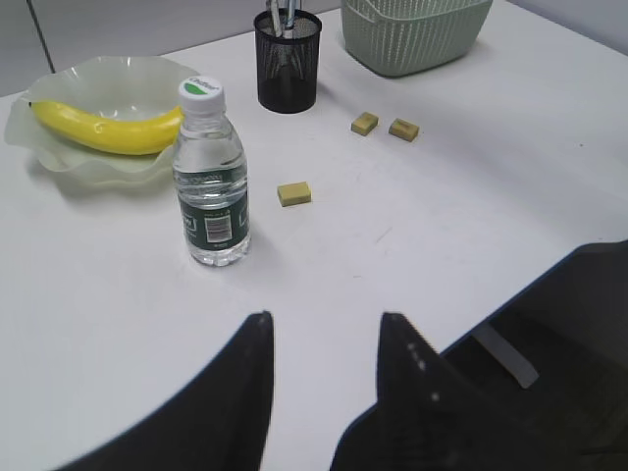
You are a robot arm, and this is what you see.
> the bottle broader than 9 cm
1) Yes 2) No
2) No
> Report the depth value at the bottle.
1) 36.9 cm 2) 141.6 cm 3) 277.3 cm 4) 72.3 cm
1) 36.9 cm
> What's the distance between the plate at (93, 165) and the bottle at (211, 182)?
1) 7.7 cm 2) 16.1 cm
2) 16.1 cm
